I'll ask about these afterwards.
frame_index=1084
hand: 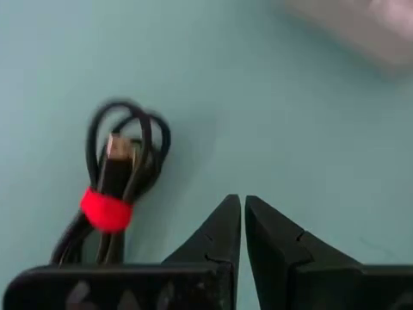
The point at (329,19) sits 182 millimeters from the camera.
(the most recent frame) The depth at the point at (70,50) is 194 millimeters.
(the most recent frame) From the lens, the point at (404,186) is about 184 millimeters away.
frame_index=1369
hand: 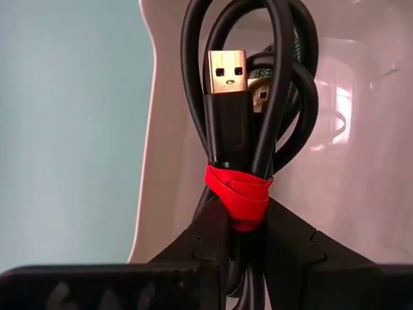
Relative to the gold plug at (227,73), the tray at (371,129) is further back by 93 millimeters.
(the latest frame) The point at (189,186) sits 205 millimeters from the camera.
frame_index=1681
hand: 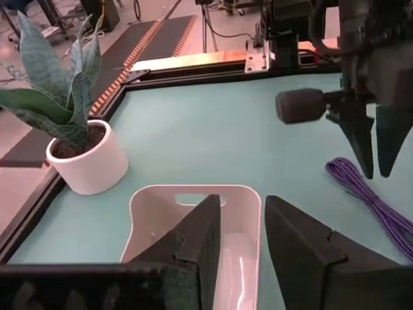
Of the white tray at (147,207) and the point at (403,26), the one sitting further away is the white tray at (147,207).
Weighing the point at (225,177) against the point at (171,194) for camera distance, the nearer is the point at (171,194).
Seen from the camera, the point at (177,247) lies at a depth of 65 millimeters.
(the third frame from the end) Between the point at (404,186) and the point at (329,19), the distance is 124 millimeters.
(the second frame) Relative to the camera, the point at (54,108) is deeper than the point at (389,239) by 48 millimeters.
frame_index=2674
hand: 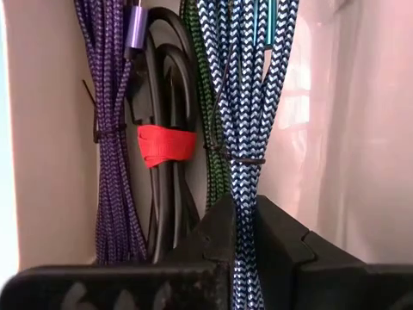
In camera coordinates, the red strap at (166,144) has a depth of 126 millimeters.
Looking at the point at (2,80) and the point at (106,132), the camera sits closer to the point at (106,132).
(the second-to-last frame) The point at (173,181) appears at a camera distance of 454 millimeters.
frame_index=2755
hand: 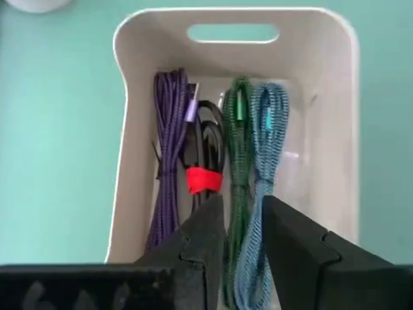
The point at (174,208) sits 210 millimeters from the camera.
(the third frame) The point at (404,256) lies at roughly 287 millimeters from the camera.
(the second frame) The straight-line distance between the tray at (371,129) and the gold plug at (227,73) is 136 millimeters.
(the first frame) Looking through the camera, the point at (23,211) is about 199 millimeters away.
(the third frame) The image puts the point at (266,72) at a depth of 657 millimeters.
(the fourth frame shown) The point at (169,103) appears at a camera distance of 129 millimeters.
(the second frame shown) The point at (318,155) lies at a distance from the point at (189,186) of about 93 millimeters.
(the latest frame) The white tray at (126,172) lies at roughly 191 millimeters from the camera.
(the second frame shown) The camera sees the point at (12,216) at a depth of 242 millimeters.
